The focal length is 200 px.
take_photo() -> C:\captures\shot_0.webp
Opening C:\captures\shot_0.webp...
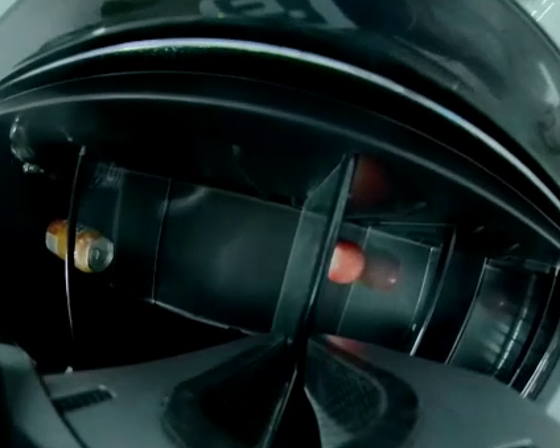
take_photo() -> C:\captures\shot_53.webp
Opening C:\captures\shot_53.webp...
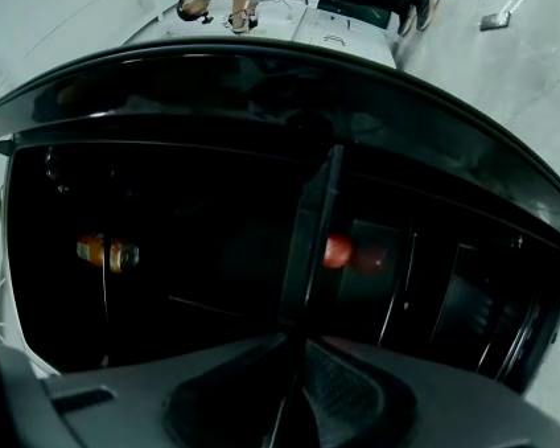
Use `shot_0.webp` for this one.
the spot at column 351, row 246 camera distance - 31 cm
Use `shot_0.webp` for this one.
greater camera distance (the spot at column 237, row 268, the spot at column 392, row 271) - The spot at column 237, row 268
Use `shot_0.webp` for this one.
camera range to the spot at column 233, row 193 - 37 cm
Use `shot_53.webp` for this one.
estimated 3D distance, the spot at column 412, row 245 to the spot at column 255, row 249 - 38 cm
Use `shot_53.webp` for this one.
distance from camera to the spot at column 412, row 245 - 44 cm
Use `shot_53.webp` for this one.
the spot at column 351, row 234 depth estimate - 42 cm
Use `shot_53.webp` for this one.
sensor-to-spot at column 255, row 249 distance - 44 cm
